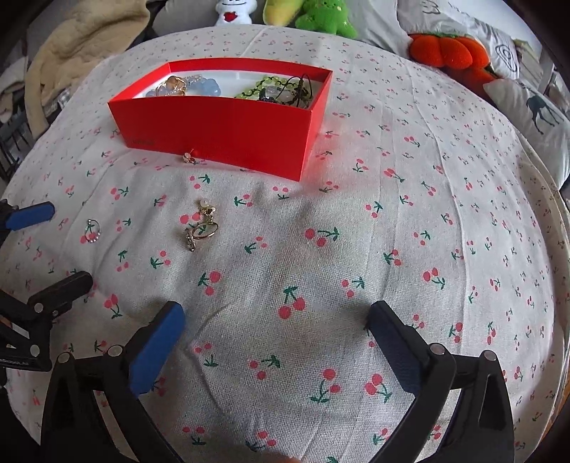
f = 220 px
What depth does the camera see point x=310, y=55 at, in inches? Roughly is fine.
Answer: 10in
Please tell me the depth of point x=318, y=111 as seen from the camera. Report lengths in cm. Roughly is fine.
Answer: 13cm
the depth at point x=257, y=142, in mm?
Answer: 130mm
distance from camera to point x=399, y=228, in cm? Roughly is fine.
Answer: 13cm
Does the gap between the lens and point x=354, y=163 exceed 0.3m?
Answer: no
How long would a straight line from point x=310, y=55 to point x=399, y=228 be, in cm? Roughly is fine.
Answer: 33cm
